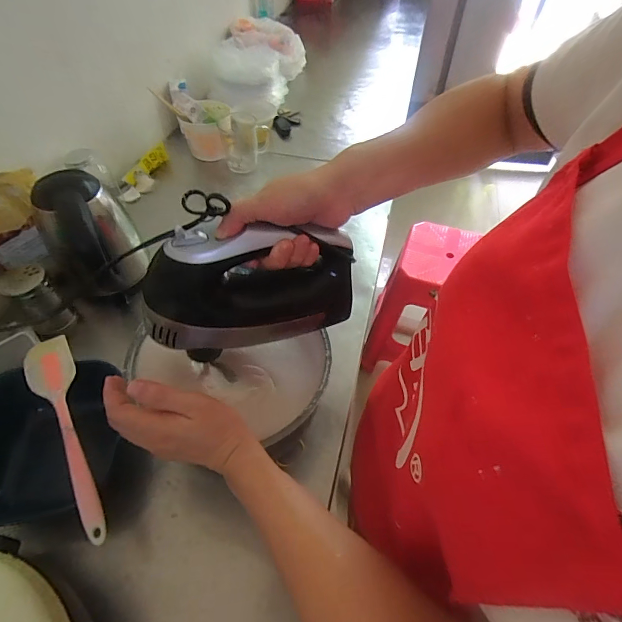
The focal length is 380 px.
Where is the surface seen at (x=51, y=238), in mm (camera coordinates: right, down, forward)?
(-404, -113, 588)

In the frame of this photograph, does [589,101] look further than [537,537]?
Yes

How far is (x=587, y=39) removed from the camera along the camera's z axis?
25.6 centimetres

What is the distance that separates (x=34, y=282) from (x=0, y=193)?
0.152 metres

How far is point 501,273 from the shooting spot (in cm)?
21.3

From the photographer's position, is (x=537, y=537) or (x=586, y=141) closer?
(x=537, y=537)

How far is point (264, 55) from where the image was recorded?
3.460 feet

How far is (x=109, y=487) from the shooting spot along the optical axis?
48.7 cm

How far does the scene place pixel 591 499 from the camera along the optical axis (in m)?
0.130

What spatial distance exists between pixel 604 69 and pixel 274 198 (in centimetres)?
23.4

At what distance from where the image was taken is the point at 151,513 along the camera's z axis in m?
0.462

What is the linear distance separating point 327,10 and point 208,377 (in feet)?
6.578

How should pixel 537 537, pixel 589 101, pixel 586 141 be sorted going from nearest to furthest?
pixel 537 537, pixel 586 141, pixel 589 101

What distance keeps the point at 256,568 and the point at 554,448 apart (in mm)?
397

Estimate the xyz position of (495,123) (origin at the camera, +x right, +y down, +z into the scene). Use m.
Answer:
(0.172, -0.175, 0.352)

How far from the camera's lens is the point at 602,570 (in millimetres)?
118

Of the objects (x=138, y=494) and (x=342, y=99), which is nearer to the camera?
(x=138, y=494)

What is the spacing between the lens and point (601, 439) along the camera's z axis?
0.138 m

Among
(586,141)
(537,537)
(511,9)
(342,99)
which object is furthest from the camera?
(511,9)

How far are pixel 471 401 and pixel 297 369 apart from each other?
27.6cm

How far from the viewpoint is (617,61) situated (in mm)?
230

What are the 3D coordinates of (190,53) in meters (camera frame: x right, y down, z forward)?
(-0.307, -0.653, 0.959)

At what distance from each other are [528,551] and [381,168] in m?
0.292
